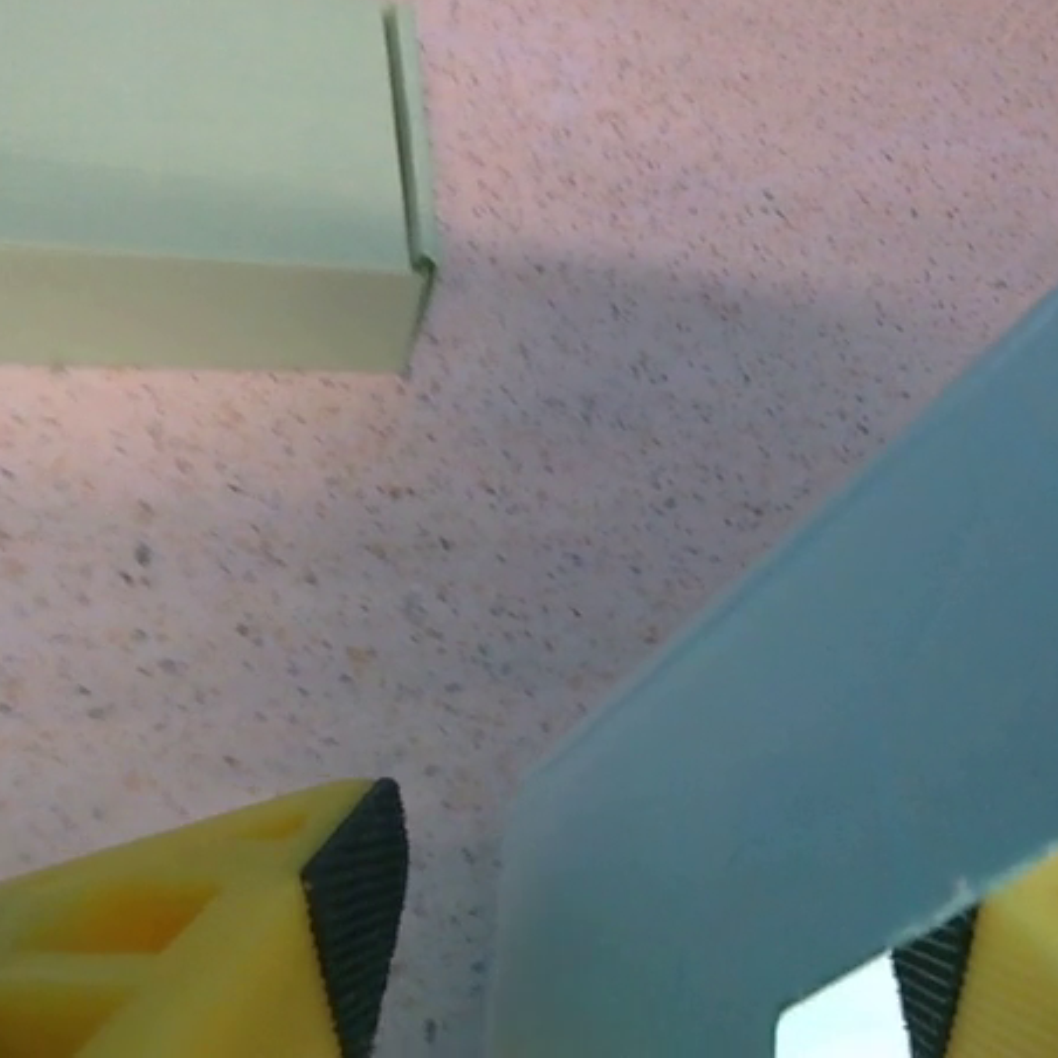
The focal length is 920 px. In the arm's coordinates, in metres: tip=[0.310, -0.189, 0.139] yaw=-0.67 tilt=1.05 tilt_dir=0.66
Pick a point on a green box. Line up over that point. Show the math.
Green box: at (153, 162)
Spot straight below the gripper: (421, 930)
Offset right in the picture ≈ -0.091 m
Offset up in the picture ≈ 0.160 m
Picture right, in the arm's axes = (cos(yaw), sin(yaw)) = (cos(-0.67), sin(-0.67)) = (0.784, -0.621)
Picture up, in the arm's axes = (-sin(yaw), cos(yaw)) = (0.621, 0.784)
Move = offset right * picture right + offset up * picture up = -0.091 * (0.784, -0.621) + 0.160 * (0.621, 0.784) = (0.028, 0.182) m
Goal = tip + move = (0.310, -0.189) + (0.028, 0.182) = (0.338, -0.007) m
Distance to move = sqrt(0.028^2 + 0.182^2) = 0.184 m
Lined up before the move (within 0.02 m)? 0.184 >= 0.02, so no
